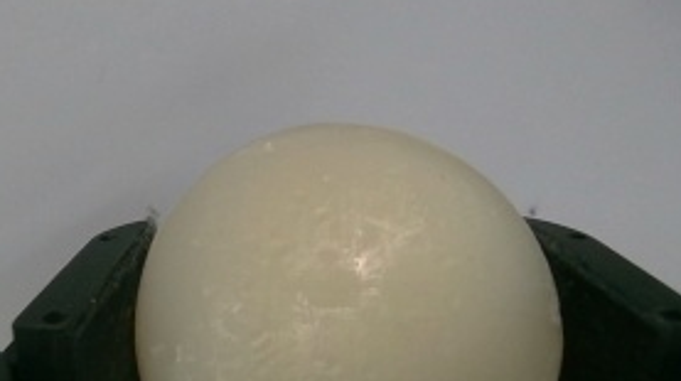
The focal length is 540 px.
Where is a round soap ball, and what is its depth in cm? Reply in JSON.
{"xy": [350, 330], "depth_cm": 6.9}
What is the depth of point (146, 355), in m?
0.076
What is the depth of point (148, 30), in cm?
21.5
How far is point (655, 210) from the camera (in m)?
0.181
